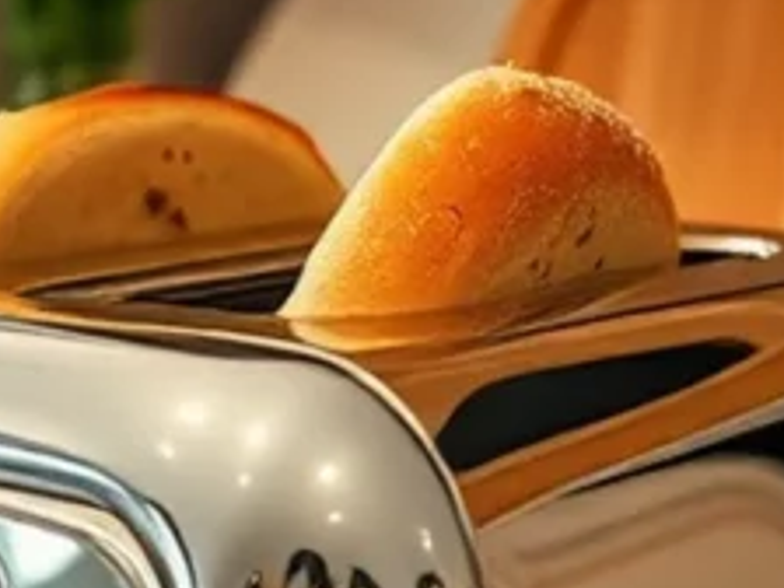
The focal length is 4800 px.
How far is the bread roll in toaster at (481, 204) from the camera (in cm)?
98.0
